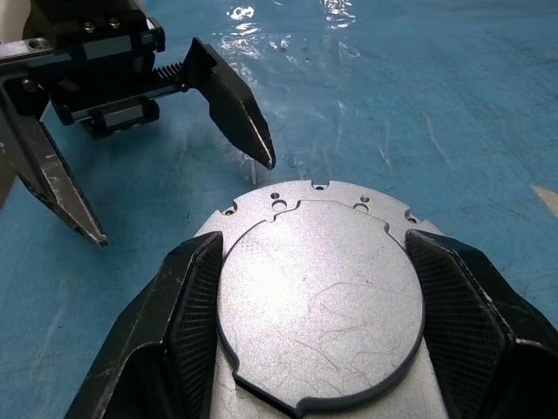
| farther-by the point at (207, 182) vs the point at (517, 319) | 11.8 centimetres |
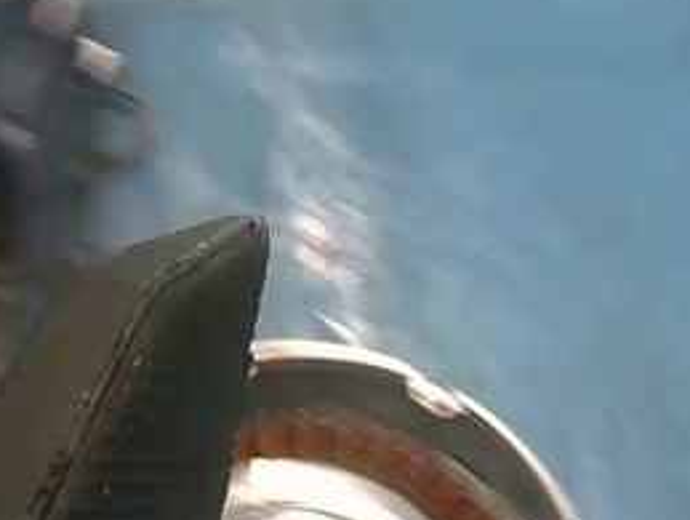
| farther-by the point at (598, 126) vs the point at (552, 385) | 3.2 centimetres |
